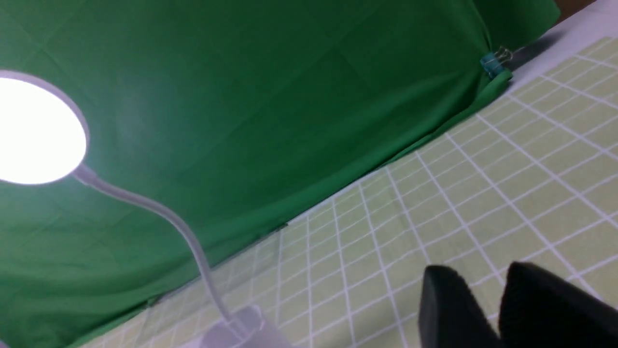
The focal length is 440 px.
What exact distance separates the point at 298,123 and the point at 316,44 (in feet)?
0.382

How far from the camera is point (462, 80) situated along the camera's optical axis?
0.651 m

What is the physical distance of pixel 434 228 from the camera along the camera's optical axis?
481 millimetres

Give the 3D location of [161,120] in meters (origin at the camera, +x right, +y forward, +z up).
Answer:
(-0.226, 0.635, 0.090)

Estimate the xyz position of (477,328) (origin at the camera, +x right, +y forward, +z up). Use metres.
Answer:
(0.031, 0.086, -0.029)

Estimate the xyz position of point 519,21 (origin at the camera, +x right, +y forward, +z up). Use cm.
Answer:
(31.1, 68.2, 24.9)

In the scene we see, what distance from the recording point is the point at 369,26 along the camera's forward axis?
2.000 ft

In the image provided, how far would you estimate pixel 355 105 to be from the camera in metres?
0.652

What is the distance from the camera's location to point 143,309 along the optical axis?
78.5 cm

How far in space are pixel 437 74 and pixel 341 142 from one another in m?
0.173

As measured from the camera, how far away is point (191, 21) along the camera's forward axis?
58.5cm

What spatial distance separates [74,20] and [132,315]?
1.631 ft

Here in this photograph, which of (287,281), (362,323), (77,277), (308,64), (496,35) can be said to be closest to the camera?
(362,323)

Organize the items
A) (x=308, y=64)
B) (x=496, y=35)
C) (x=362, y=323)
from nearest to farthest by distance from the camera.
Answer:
(x=362, y=323), (x=308, y=64), (x=496, y=35)

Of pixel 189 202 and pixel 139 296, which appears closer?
pixel 189 202

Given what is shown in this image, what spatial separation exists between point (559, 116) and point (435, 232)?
20.8 cm

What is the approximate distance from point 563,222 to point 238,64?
0.445 m

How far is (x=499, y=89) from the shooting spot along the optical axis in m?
0.647

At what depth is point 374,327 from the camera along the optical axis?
414 mm

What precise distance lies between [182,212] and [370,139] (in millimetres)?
319

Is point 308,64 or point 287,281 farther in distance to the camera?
point 308,64

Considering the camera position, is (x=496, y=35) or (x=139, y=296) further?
(x=139, y=296)

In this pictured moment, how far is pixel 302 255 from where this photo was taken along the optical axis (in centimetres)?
60.6
